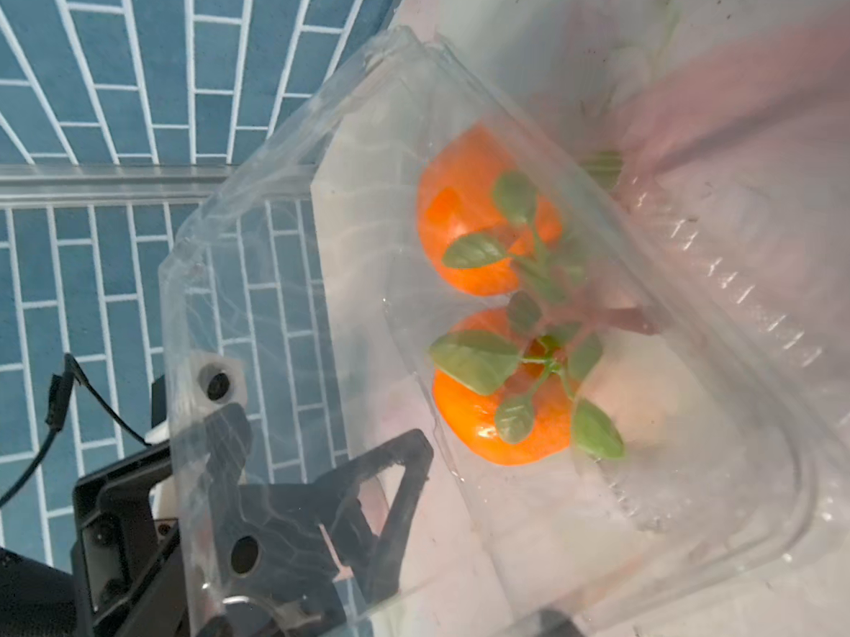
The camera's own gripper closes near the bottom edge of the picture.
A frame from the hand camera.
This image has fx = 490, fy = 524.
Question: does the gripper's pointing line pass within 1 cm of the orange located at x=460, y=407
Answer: no

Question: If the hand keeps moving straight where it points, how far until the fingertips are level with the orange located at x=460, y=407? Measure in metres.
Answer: 0.089 m

